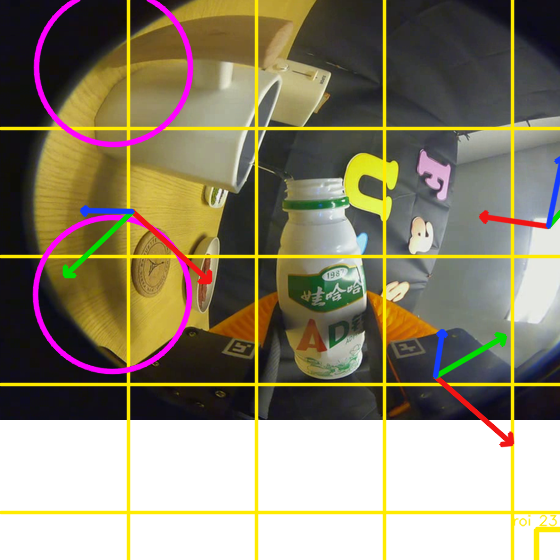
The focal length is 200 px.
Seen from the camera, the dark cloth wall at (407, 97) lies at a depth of 98.7 cm.
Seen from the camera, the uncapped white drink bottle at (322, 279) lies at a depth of 9.3 cm.
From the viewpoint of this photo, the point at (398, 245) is 100.6 cm away.
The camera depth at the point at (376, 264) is 97.5 cm.
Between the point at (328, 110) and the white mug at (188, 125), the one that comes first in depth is the white mug at (188, 125).
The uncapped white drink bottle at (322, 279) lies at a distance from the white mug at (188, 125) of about 11.9 cm.
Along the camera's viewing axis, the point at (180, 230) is 32.7 cm out.
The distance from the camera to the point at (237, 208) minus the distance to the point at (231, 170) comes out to 71.4 cm.
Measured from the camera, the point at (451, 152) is 113.0 cm away.
